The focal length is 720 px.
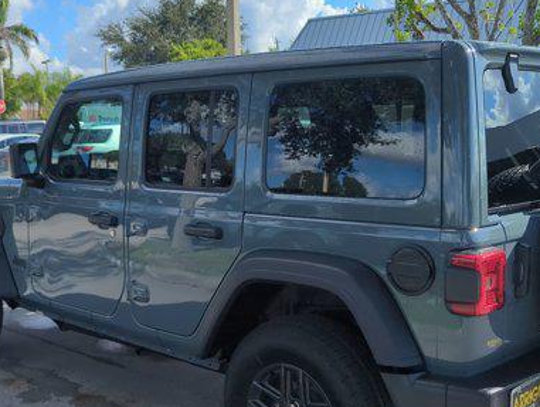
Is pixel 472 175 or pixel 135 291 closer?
pixel 472 175

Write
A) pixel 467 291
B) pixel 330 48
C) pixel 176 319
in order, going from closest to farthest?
pixel 467 291, pixel 330 48, pixel 176 319

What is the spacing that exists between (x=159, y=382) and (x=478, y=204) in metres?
2.89

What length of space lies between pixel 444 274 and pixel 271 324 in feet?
2.83

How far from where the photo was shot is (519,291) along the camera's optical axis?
281 cm

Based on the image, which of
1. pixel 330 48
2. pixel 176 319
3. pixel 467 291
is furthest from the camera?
pixel 176 319

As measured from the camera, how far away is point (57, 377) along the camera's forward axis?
16.0ft

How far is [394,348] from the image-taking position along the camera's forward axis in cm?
270

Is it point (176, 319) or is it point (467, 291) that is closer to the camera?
point (467, 291)

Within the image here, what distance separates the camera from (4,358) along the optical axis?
532 cm

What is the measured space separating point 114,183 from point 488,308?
217 centimetres

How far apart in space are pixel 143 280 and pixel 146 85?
103 cm

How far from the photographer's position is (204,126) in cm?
356

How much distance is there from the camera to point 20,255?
4.66 meters

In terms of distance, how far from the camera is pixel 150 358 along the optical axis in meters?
5.29

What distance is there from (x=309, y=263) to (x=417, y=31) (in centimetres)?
654

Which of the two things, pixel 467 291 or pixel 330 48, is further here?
pixel 330 48

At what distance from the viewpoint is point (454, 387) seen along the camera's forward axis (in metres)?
2.62

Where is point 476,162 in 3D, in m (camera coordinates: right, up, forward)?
(0.76, 0.15, 2.67)

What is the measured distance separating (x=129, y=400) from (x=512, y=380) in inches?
102

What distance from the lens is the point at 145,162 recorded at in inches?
150

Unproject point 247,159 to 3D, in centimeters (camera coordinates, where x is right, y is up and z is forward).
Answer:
(-10, 20, 332)

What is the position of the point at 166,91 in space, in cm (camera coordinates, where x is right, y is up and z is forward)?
(-53, 58, 376)
